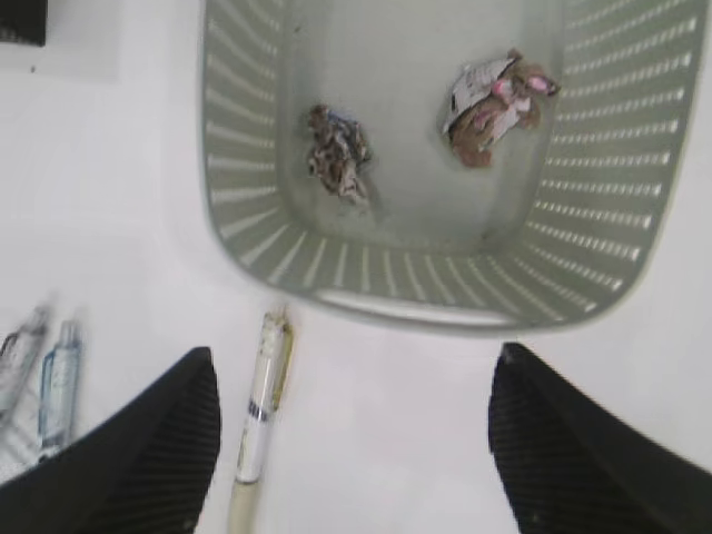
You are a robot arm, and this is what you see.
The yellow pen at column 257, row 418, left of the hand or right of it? Left!
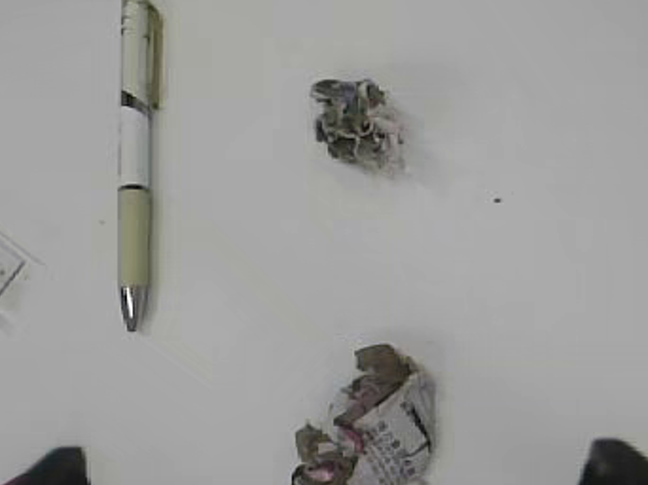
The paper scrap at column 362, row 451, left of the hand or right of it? Right!
